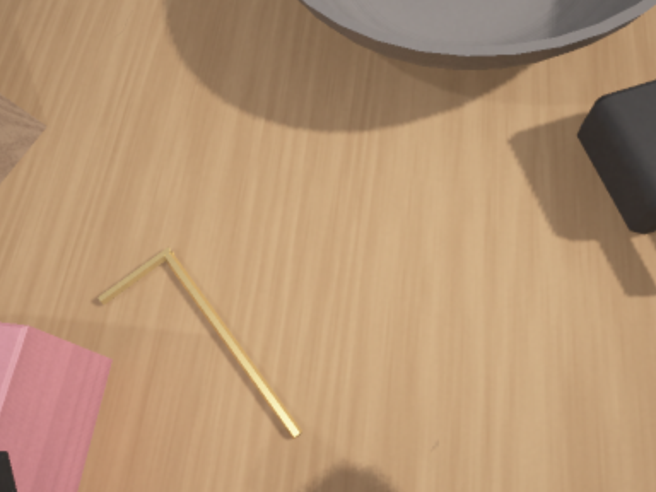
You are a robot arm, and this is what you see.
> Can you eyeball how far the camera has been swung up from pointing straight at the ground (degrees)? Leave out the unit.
24
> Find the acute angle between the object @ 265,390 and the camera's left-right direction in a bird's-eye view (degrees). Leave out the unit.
52
